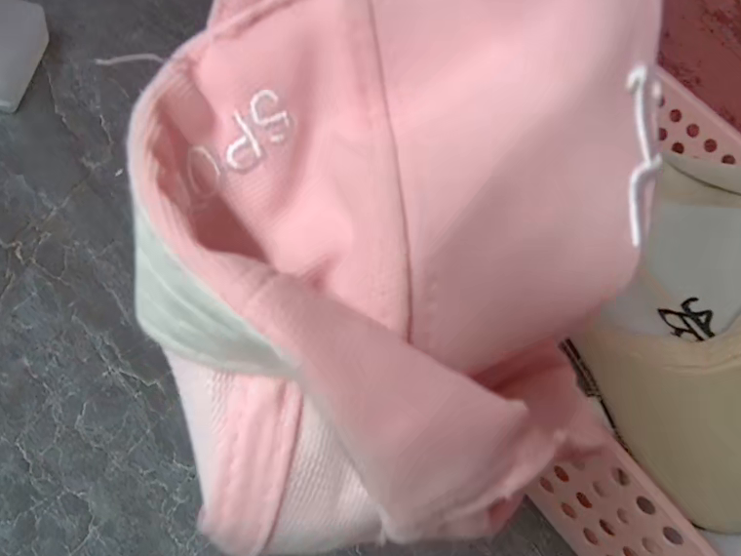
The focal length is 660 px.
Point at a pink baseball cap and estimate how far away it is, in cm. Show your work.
Pixel: (382, 150)
Edge pixels: (202, 33), (633, 180)
Apparent size = √((633 - 202)² + (180 - 33)²) = 455 px
Actual size ≈ 9.8 cm
Depth = focal length · actual size / apparent size = 660 · 9.8 / 455 = 14.2 cm
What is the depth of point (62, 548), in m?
0.280
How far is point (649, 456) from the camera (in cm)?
33.3
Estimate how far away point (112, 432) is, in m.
0.311
